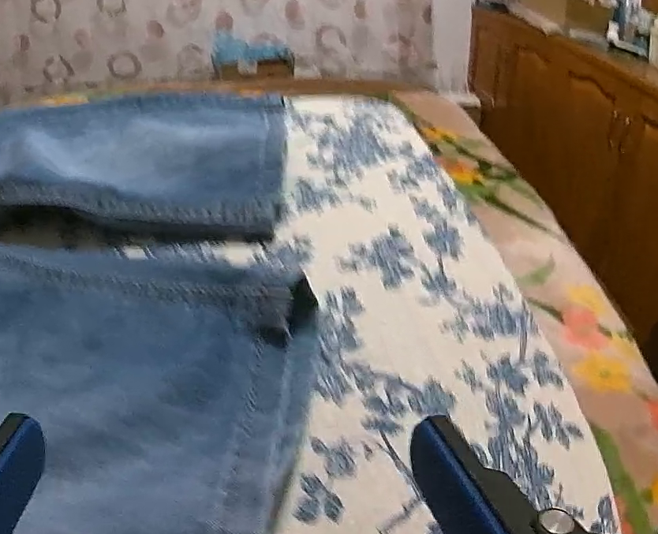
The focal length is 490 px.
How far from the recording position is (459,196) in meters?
0.362

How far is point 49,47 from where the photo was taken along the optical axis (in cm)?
174.5

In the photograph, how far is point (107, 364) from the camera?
0.643ft

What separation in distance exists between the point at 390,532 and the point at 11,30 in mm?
2355

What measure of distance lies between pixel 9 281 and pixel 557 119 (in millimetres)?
1725

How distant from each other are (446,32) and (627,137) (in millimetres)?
1136

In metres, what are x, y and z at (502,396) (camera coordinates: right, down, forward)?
(0.083, 0.058, 0.212)

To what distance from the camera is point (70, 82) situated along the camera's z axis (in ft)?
6.092

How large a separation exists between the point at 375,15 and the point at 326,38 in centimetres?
24.6

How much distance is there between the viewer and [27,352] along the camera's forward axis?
0.195m

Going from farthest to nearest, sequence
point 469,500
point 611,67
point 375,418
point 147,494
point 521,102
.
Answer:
point 521,102 > point 611,67 > point 375,418 > point 147,494 > point 469,500

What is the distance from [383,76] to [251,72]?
2.085 ft

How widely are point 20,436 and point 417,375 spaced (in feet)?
0.571

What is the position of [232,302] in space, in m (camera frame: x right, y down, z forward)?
(-0.045, 0.017, 0.226)

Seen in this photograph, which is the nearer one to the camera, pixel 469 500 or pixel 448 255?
pixel 469 500

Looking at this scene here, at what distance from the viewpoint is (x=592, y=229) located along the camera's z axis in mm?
1394

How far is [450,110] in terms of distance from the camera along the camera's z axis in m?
1.385

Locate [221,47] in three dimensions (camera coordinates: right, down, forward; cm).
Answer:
(-41.5, -92.7, 187.2)

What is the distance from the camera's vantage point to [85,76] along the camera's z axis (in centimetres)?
185.7

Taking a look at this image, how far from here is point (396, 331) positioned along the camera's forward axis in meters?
0.244

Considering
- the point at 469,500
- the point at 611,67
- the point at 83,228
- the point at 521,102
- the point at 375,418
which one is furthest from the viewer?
the point at 521,102

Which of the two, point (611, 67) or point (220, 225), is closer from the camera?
point (220, 225)
